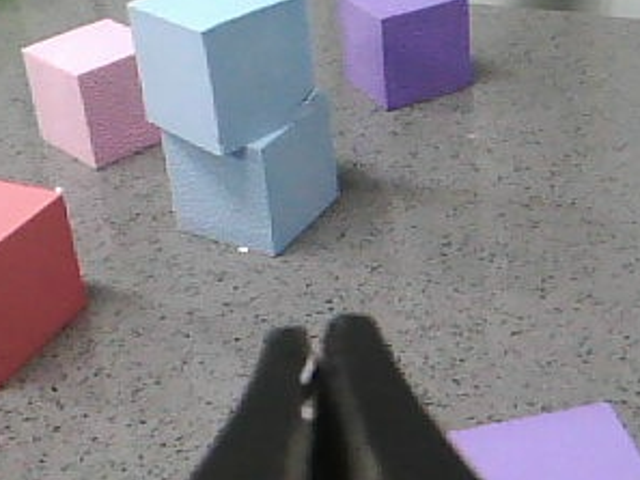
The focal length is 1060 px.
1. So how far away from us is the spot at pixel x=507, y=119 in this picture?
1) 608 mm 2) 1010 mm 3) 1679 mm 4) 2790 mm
1)
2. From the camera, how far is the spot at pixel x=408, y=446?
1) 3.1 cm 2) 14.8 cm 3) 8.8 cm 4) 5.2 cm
3)
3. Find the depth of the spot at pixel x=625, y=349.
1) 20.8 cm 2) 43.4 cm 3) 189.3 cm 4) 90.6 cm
2)
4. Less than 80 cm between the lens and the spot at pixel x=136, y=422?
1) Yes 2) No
1)
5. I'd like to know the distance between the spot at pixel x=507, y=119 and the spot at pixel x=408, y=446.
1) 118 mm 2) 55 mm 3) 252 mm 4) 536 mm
4)
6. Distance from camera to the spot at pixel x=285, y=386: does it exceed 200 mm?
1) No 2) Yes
1)
